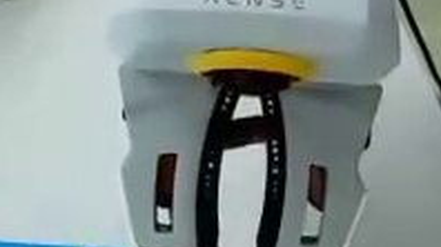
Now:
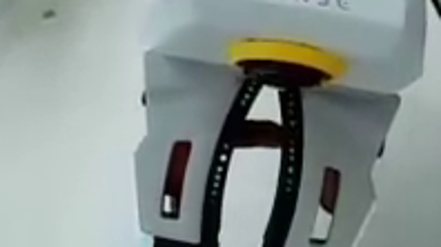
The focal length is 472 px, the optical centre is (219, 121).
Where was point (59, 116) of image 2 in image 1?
[2, 91]
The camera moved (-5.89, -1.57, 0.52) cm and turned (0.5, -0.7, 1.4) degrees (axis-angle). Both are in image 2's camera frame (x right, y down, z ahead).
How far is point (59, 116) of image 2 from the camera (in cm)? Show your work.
Match in image 1: (2, 91)
Lens distortion: too large to triangulate
Depth ≈ 43.4 cm
